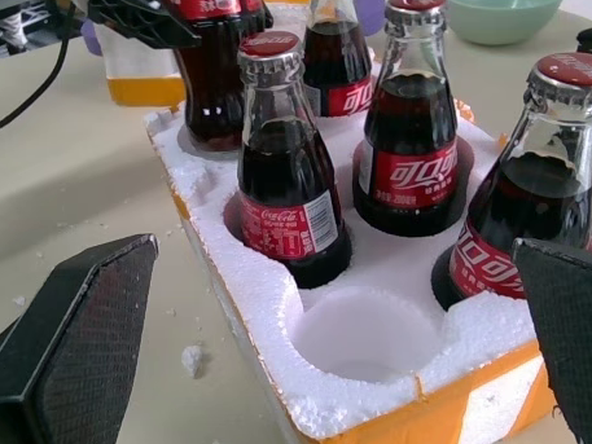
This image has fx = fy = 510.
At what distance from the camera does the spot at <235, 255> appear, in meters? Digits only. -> 0.251
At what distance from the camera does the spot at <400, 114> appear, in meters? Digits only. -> 0.262
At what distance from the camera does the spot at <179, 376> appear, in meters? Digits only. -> 0.309
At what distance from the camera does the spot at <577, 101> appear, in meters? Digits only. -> 0.180
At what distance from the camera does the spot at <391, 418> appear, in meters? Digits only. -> 0.185
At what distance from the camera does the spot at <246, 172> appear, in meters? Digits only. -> 0.248
